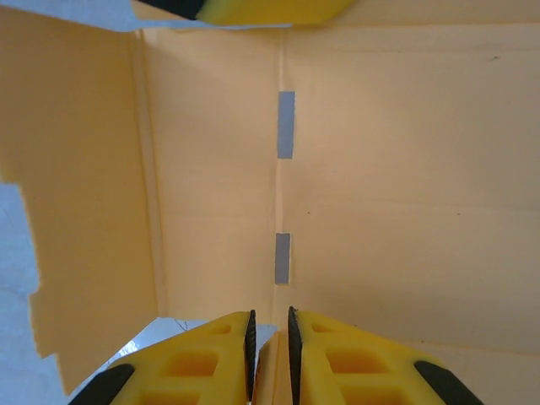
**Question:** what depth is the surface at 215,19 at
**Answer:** roughly 0.069 meters

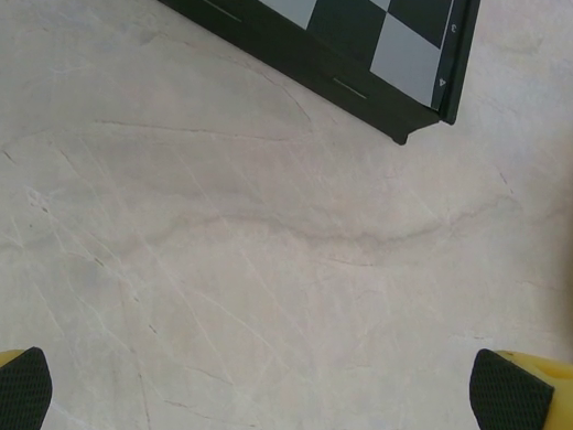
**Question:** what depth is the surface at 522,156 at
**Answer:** roughly 0.336 meters

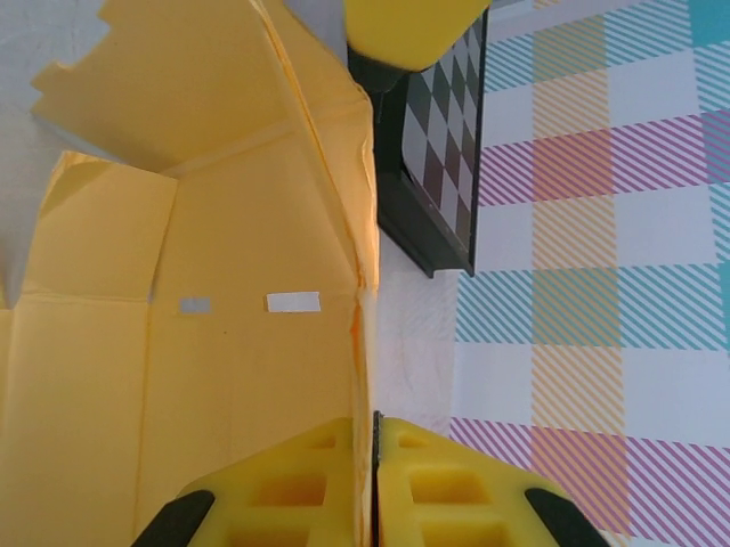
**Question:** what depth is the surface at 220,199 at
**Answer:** roughly 0.139 meters

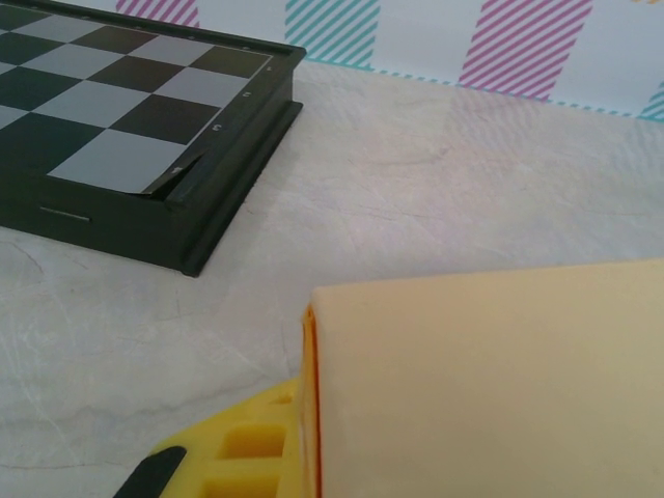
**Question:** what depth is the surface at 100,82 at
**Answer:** roughly 0.219 meters

